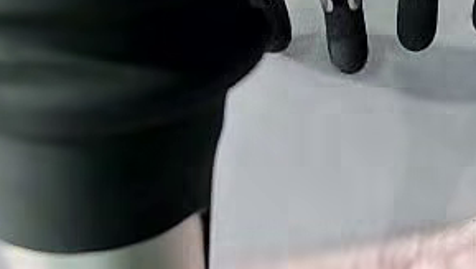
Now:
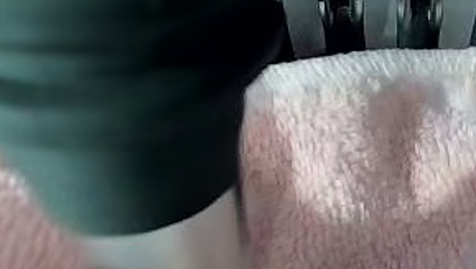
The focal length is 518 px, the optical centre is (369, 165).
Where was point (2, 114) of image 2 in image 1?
on the gripper
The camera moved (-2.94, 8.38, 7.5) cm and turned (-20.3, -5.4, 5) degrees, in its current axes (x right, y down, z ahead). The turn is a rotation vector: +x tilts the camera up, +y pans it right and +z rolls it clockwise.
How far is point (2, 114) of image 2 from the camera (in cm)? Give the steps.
Match in image 1: it moves with the camera, so can't triangulate
Depth ≈ 7.3 cm
